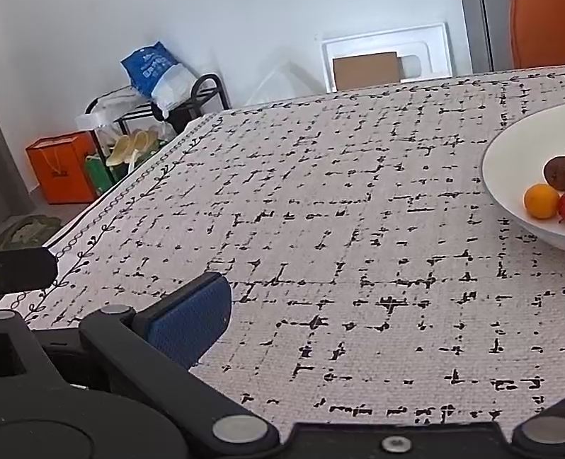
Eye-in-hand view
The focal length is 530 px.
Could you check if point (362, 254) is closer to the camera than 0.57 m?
Yes

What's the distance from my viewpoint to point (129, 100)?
Close to 2.17 m.

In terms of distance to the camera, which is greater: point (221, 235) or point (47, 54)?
Point (47, 54) is deeper.

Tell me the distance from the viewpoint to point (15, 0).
Close to 2.26 m.

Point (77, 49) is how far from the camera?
I'd say 2.28 m.

